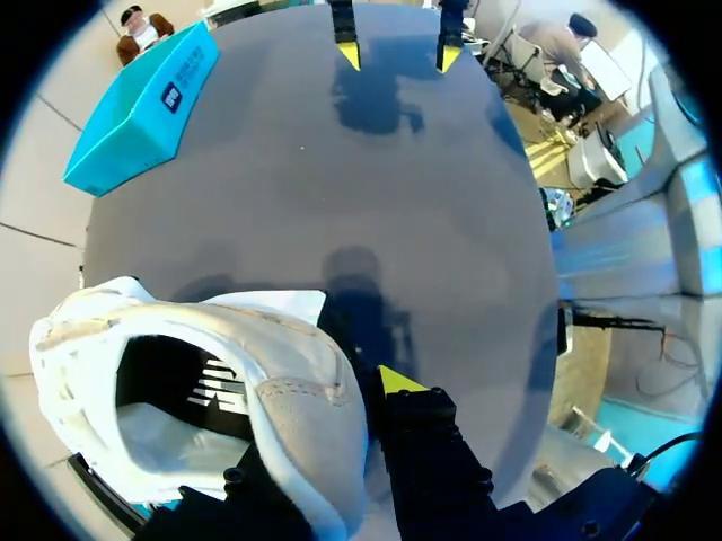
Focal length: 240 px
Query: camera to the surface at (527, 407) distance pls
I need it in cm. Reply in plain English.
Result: The surface at (527, 407) appears at a camera distance of 28.1 centimetres.
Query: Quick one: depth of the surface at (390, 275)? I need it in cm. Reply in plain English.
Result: Along the camera's viewing axis, the surface at (390, 275) is 29.0 centimetres out.
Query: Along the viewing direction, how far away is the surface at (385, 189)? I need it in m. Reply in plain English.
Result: Relative to the camera, the surface at (385, 189) sits at a depth of 0.300 metres.
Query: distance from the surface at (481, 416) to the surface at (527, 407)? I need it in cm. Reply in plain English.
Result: Measured point to point, the surface at (481, 416) and the surface at (527, 407) are 10.1 centimetres apart.
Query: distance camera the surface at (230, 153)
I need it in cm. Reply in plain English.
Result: From the lens, the surface at (230, 153) is about 29.6 centimetres away.
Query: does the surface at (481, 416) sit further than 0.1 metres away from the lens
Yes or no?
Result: Yes
